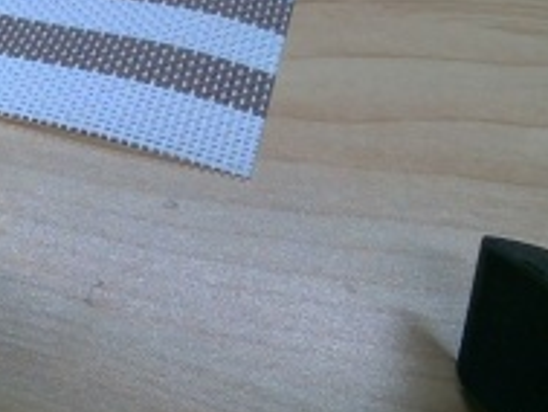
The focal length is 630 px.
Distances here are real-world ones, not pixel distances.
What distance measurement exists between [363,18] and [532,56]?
36 mm

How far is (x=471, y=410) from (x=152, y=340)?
50mm

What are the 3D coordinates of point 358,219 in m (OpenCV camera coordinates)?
(0.014, 0.002, 0.118)

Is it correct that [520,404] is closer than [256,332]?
Yes

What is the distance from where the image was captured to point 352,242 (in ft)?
0.380

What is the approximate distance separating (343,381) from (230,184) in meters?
0.040

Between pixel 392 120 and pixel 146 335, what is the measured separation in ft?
0.214

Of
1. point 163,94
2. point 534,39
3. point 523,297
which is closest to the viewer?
point 523,297

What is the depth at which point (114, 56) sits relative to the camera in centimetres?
12.7

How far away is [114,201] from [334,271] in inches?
1.59

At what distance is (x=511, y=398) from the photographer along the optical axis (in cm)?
8.4

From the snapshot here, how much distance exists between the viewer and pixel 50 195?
0.358 ft

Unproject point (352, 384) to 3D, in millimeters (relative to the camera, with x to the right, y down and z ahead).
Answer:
(12, 28, 103)

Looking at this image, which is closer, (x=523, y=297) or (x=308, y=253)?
(x=523, y=297)

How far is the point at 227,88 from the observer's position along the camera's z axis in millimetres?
128

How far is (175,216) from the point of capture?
0.367 ft

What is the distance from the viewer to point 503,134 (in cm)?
13.5

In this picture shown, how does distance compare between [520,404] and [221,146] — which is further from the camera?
[221,146]

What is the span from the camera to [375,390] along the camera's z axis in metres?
0.103

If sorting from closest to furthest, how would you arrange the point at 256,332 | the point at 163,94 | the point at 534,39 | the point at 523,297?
the point at 523,297 < the point at 256,332 < the point at 163,94 < the point at 534,39

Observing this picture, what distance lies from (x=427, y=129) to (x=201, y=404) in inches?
2.77

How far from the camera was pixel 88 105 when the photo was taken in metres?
0.120

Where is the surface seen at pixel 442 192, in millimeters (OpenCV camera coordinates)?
(30, -2, 125)
